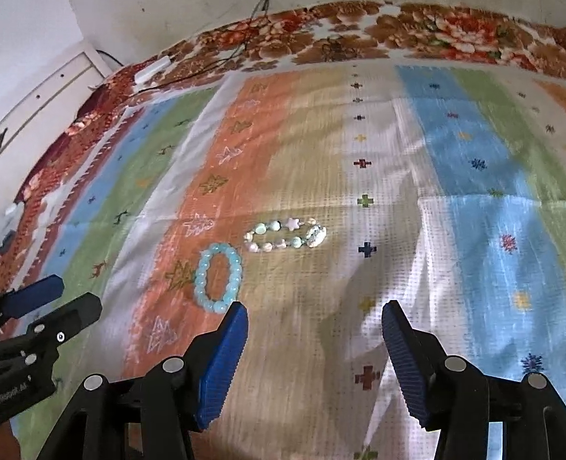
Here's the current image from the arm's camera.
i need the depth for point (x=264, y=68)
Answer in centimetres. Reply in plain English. Close to 61.8 cm.
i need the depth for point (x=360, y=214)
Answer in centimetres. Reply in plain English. Close to 27.9 cm.
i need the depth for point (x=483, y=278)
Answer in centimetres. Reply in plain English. Close to 20.3 cm.
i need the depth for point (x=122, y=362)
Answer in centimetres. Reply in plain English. Close to 23.9 cm.
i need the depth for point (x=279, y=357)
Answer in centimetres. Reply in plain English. Close to 21.5 cm.
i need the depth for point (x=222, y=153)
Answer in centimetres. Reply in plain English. Close to 42.0 cm.
